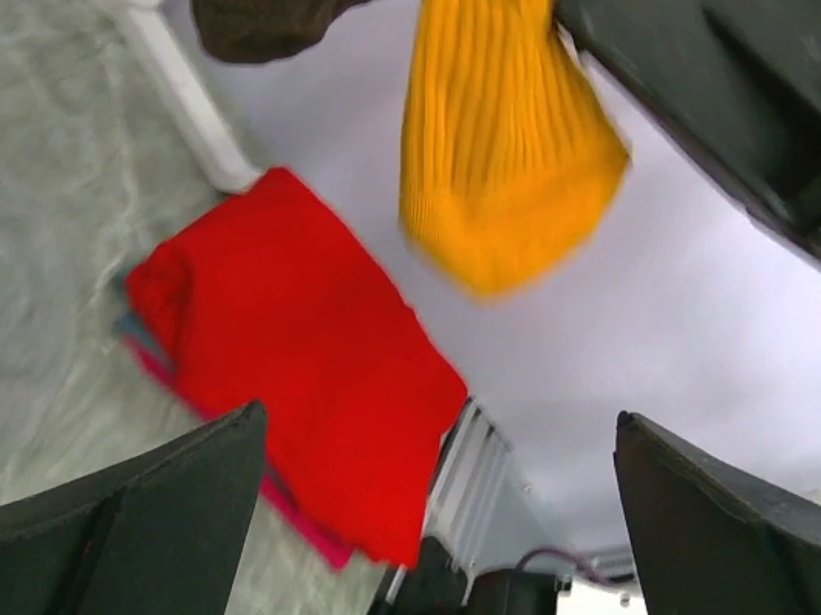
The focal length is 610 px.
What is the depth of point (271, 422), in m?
0.42
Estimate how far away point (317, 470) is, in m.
0.44
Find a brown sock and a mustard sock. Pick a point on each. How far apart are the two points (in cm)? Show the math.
Brown sock: at (251, 17), depth ≈ 21.9 cm
Mustard sock: at (515, 159), depth ≈ 15.7 cm
Difference across the image ≈ 11.6 cm
Depth difference = 21.9 - 15.7 = 6.2 cm
Straight-line distance = √(difference across the image² + depth difference²) = √(11.6² + 6.2²) = 13.2 cm
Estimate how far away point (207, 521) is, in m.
0.12
